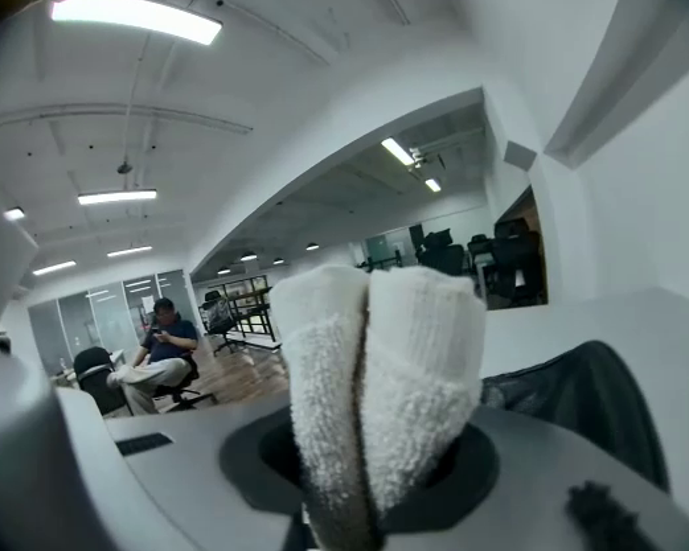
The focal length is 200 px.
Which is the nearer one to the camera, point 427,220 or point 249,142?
point 249,142

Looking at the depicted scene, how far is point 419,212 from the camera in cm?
514.1

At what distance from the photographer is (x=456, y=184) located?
14.844 ft

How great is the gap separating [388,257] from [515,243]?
383.9 centimetres

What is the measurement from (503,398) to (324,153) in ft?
7.209

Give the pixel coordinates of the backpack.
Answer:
(587, 397)

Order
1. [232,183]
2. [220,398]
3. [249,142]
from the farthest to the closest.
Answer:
[232,183] > [249,142] > [220,398]

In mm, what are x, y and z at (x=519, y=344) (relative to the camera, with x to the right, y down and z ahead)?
(393, 154, 338)

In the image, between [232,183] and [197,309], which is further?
[197,309]

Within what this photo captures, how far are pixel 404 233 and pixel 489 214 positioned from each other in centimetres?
231.0

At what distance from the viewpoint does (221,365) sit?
2.879m

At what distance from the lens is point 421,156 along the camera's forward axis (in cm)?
321.8

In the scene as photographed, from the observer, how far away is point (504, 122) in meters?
0.859

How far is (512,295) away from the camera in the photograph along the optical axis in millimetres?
1564

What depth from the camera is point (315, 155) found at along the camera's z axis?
75.62 inches

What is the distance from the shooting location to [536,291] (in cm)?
144.5

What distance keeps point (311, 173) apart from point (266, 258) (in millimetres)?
4240

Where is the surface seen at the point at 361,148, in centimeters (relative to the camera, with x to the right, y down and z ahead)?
(14.6, -123.4, 175.9)

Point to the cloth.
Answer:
(382, 397)
